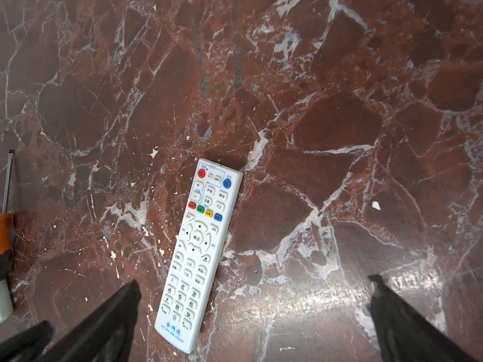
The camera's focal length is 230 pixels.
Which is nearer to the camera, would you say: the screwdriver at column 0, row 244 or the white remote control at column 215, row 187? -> The white remote control
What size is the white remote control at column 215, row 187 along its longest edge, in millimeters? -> 183 mm
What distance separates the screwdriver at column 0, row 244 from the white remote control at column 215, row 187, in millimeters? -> 405 mm
